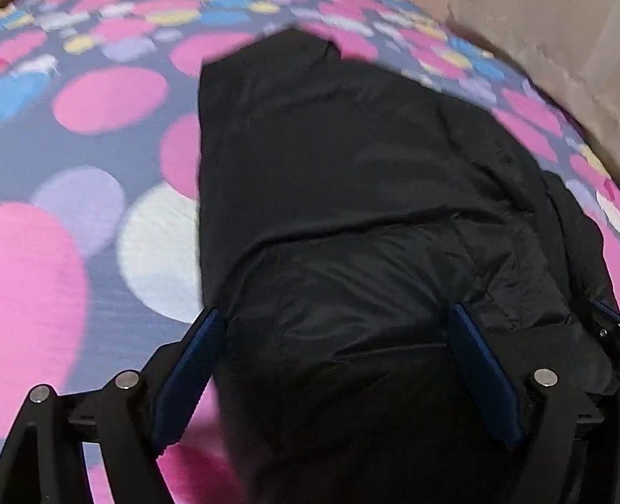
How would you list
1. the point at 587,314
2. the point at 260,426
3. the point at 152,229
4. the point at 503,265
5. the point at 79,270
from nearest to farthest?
the point at 260,426
the point at 503,265
the point at 587,314
the point at 79,270
the point at 152,229

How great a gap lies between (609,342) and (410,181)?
5.67 inches

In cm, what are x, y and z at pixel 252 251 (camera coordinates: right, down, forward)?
(-2.1, 0.0, 12.4)

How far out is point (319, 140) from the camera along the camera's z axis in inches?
5.79

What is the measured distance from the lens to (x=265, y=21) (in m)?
0.480

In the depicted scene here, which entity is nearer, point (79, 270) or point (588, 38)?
point (79, 270)

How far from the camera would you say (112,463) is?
0.152 feet

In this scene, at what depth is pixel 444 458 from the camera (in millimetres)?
77

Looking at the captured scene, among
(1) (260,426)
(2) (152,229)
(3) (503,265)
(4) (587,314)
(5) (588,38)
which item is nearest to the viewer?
(1) (260,426)

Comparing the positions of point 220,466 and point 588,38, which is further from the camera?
point 588,38

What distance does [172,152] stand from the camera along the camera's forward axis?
25.7cm

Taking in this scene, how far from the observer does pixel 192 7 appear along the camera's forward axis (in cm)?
48.6

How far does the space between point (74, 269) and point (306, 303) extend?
16.8 centimetres

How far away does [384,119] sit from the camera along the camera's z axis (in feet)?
0.514

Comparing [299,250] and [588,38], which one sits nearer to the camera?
[299,250]

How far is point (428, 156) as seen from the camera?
143 mm

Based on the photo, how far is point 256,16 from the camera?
0.491 metres

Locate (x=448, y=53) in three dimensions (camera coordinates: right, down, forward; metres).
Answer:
(0.305, -0.441, 0.614)

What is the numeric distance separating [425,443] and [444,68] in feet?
2.116

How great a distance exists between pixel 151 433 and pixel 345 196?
104 millimetres

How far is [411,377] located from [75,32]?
0.651m

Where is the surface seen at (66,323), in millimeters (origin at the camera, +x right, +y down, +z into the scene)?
(-147, 46, 161)

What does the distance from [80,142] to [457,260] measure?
0.304 meters
